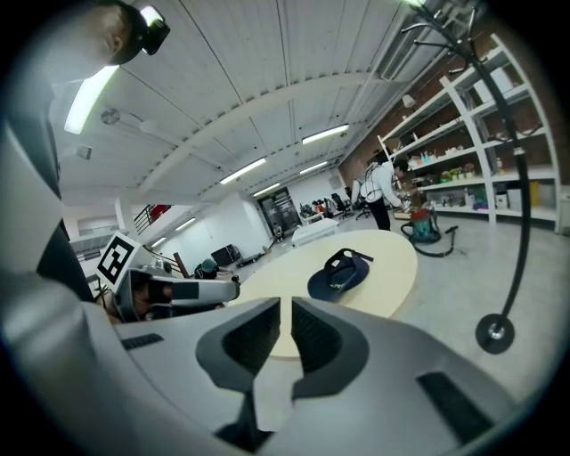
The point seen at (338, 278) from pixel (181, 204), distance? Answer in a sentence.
From the point seen at (338, 278) to pixel (181, 204) it is 420 centimetres.

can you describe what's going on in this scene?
it's a fisheye view from a gripper in a big workshop-like room with a curved white ceiling and long lights. a dark blue item with a strap or brim is sitting on a pale round table in front of the jaws. further back someone is standing near white shelves full of assorted items, and a black stand rises on the right.

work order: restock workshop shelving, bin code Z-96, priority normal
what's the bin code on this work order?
Z-96

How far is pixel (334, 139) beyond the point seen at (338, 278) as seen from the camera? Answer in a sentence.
Taking the point seen at (338, 278) as the reference, pixel (334, 139) is farther away by 339 centimetres.

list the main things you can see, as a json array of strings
["gripper jaws", "round table", "dark blue item on the table", "person in a light top", "white shelves", "black stand", "black and white square marker", "ceiling lights"]

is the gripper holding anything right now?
no, nothing between the jaws

